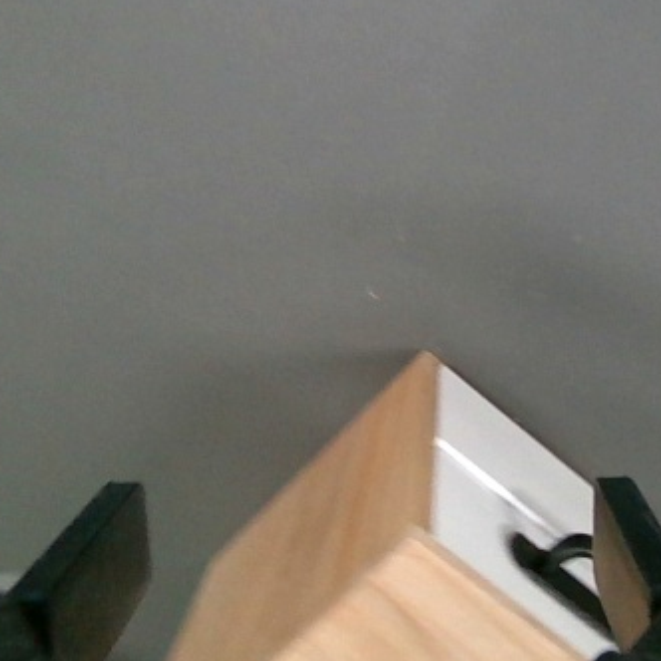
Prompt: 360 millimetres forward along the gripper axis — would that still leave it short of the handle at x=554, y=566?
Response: no

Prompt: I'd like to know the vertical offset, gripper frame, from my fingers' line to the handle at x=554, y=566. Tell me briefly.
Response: About 134 millimetres down.

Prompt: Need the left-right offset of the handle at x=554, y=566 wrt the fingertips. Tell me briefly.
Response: Should be 80 millimetres to the right.

